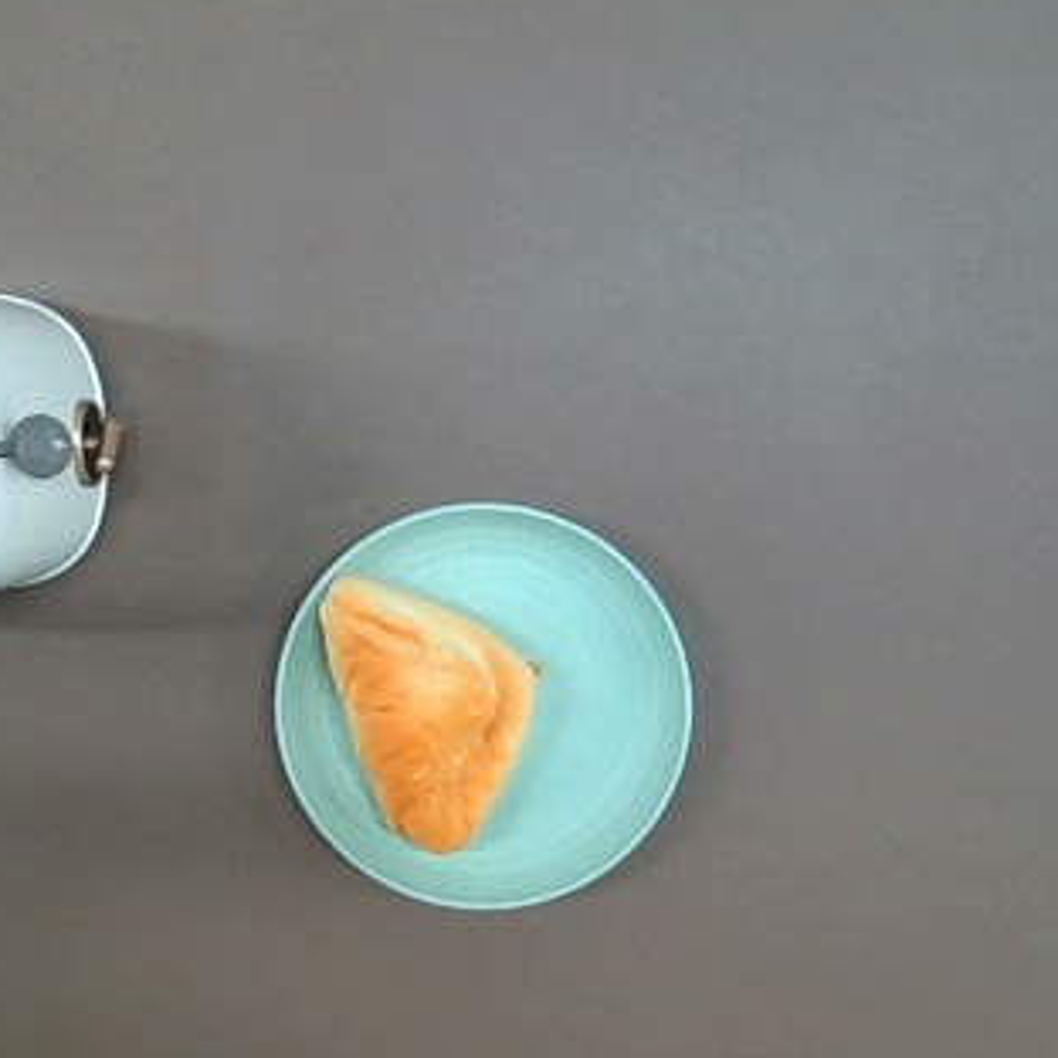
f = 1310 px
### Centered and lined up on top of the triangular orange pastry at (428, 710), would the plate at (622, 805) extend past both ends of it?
Yes.

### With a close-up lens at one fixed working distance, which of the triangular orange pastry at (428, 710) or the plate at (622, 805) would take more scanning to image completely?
The plate.

